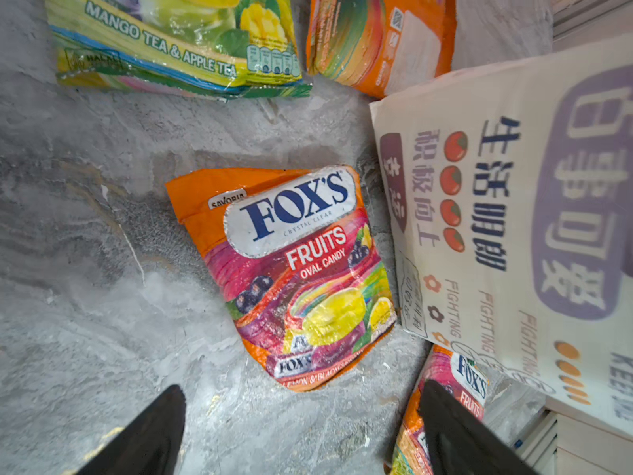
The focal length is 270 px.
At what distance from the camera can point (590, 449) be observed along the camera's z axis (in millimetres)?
532

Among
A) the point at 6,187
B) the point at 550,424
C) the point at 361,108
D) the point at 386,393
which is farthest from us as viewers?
the point at 550,424

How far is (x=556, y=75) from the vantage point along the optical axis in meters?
0.12

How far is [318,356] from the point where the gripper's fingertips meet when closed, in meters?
0.08

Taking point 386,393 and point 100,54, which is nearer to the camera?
point 100,54

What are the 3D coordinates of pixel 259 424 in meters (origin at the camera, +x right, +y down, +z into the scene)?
(-0.040, 0.121, 0.180)

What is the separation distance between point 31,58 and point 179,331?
140mm

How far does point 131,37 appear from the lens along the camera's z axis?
12.3cm

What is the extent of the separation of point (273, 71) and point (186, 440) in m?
0.22

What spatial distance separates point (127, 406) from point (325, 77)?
23.8cm

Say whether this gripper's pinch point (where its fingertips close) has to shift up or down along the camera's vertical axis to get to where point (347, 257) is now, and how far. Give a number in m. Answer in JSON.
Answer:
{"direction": "up", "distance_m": 0.039}

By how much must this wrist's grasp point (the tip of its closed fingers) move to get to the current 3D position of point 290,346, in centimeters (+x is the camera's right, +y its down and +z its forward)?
(-1.1, 0.9, 6.4)

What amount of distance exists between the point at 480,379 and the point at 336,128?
0.31m

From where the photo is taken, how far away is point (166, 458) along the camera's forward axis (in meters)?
0.08

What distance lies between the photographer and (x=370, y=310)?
0.19 m

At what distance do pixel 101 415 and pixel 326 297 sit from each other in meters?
0.13

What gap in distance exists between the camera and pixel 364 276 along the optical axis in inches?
7.45

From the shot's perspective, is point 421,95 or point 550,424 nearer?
point 421,95

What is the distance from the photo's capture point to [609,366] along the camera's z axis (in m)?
0.12

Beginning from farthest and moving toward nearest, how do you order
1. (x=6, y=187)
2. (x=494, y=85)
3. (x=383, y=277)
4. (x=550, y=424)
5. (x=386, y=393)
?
1. (x=550, y=424)
2. (x=386, y=393)
3. (x=383, y=277)
4. (x=494, y=85)
5. (x=6, y=187)

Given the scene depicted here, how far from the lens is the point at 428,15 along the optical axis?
22.7 cm

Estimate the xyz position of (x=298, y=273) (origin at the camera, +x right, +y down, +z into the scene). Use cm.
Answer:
(-1.1, 2.0, 15.9)

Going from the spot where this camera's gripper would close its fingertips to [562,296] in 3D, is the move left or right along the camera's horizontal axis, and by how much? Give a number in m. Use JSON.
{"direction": "right", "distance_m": 0.118}

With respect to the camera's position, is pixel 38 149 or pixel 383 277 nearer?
pixel 38 149

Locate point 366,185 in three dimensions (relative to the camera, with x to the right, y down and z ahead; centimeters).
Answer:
(4.3, -4.2, 23.6)

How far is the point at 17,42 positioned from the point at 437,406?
215 millimetres

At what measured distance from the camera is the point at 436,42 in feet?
0.78
